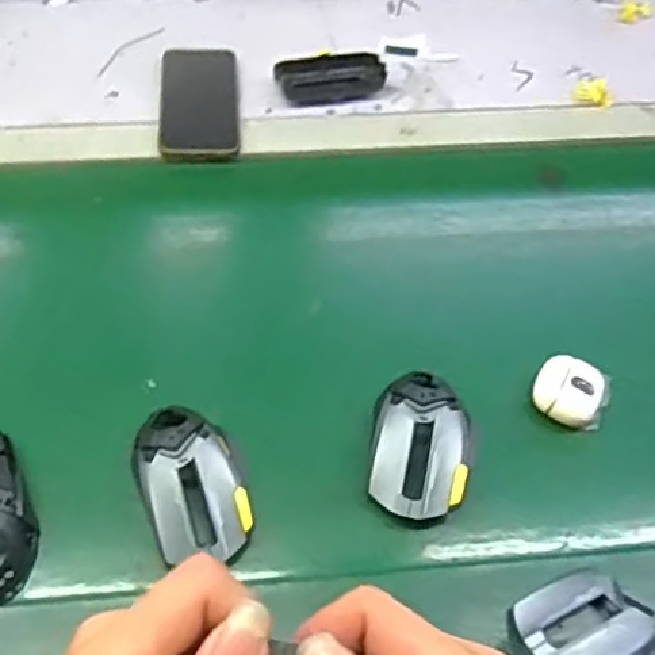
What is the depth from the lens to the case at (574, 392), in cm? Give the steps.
Edges: (535, 376), (606, 404)
Physical size parallel to the image plane ≈ 5.6 cm
Size in the image = √((606 − 535)² + (404 − 376)²) = 76 px
Focal length ≈ 770 px
Distance from the camera = focal length × physical size ÷ size in the image = 770 × 5.6 ÷ 76 = 56.7 cm
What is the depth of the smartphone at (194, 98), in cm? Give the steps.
Edges: (199, 49), (199, 160)
Physical size parallel to the image plane ≈ 11.2 cm
Size in the image = 160 − 49 = 111 px
Distance from the camera = focal length × physical size ÷ size in the image = 770 × 11.2 ÷ 111 = 77.7 cm
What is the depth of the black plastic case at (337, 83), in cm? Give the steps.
Edges: (277, 84), (386, 72)
Physical size parallel to the image plane ≈ 11.1 cm
Size in the image = √((386 − 277)² + (84 − 72)²) = 110 px
Distance from the camera = focal length × physical size ÷ size in the image = 770 × 11.1 ÷ 110 = 77.7 cm
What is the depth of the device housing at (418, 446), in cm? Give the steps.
Edges: (418, 371), (418, 523)
Physical size parallel to the image plane ≈ 10.6 cm
Size in the image = 523 − 371 = 152 px
Distance from the camera = focal length × physical size ÷ size in the image = 770 × 10.6 ÷ 152 = 53.7 cm
